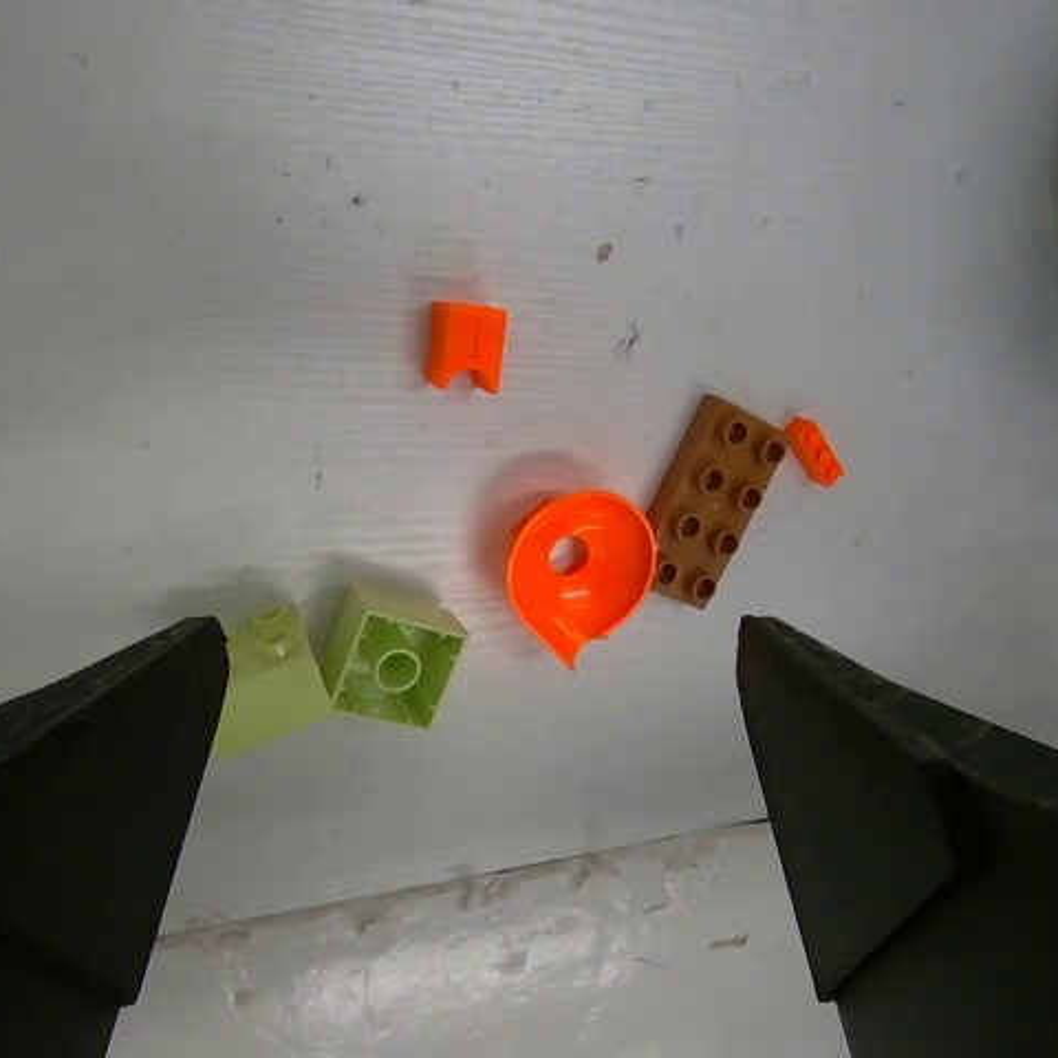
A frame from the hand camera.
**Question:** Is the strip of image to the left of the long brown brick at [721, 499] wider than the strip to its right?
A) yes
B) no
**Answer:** A)

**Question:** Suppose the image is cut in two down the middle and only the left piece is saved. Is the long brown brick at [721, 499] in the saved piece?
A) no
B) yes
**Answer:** A)

